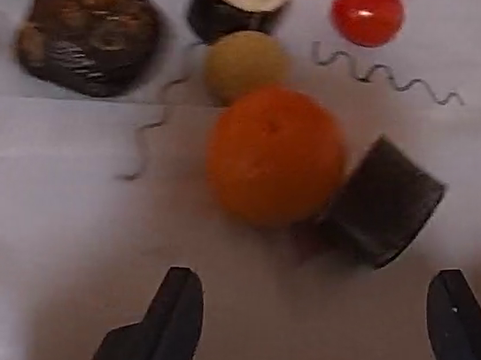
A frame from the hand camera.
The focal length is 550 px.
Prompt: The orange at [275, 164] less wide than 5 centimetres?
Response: Yes

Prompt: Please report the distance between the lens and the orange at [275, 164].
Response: About 14.0 centimetres

